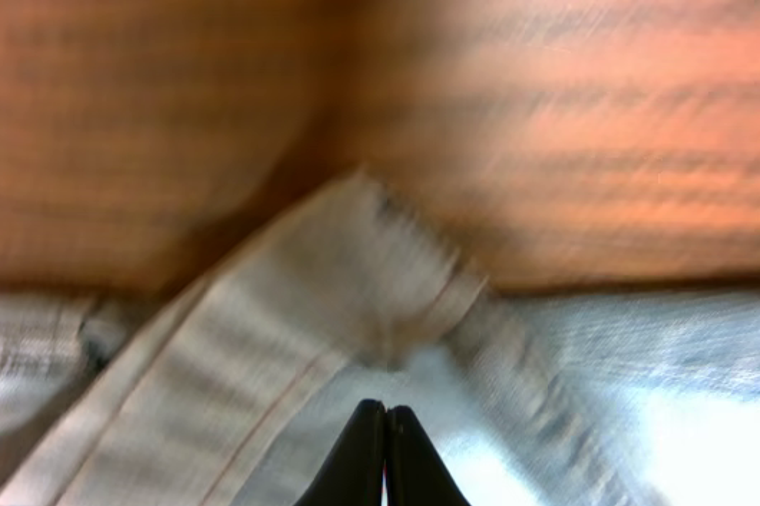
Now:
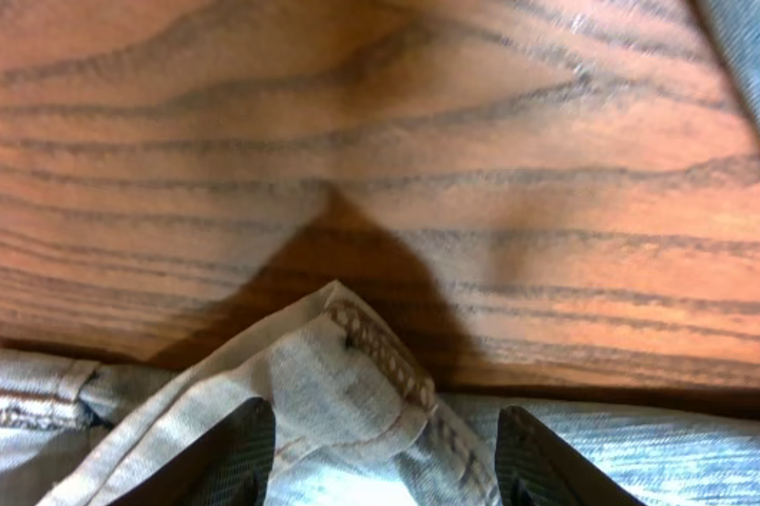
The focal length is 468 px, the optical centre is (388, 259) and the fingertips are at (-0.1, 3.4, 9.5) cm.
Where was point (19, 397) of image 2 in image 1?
[15, 338]
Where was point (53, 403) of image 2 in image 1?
[53, 340]
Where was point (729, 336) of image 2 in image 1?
out of view
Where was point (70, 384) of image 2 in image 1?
[72, 317]
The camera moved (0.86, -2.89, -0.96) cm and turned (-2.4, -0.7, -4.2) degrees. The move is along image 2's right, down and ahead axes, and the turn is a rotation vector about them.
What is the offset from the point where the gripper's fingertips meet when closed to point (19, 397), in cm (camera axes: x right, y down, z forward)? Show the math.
Same point in image 1: (15, 338)
Lens distortion: small
With the camera's turn undone = (15, 338) rotated by (2.4, 0.7, 4.2) degrees = (22, 290)
Shift in y = 290 - 397 = -107 px
Pixels from centre = 290 - 259 = 31 px
Depth = (focal length * move down - pixels from centre * move ahead) / shift = (468 * (-2.89) - 31 * (-0.96)) / (-107) = (-1352.52 - (-29.76)) / (-107) = -1322.76 / (-107) = 12.4 cm
Right of the camera ≈ -10.0 cm
Down from the camera ≈ 3.7 cm
From the fingertips = (right, down, depth) - fingertips = (-10.0, 3.7, 12.4) - (-0.1, 3.4, 9.5) = (-9.9, 0.3, 2.9) cm
Between the fingers? no
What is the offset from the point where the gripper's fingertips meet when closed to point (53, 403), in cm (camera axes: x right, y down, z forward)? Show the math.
Same point in image 1: (53, 340)
Lens distortion: small
With the camera's turn undone = (53, 340) rotated by (2.4, 0.7, 4.2) degrees = (59, 295)
Shift in y = 295 - 403 = -108 px
Pixels from centre = 295 - 259 = 36 px
Depth = (focal length * move down - pixels from centre * move ahead) / shift = (468 * (-2.89) - 36 * (-0.96)) / (-108) = (-1352.52 - (-34.56)) / (-108) = -1317.96 / (-108) = 12.2 cm
Right of the camera ≈ -8.9 cm
Down from the camera ≈ 3.8 cm
From the fingertips = (right, down, depth) - fingertips = (-8.9, 3.8, 12.2) - (-0.1, 3.4, 9.5) = (-8.8, 0.4, 2.7) cm
Between the fingers? no
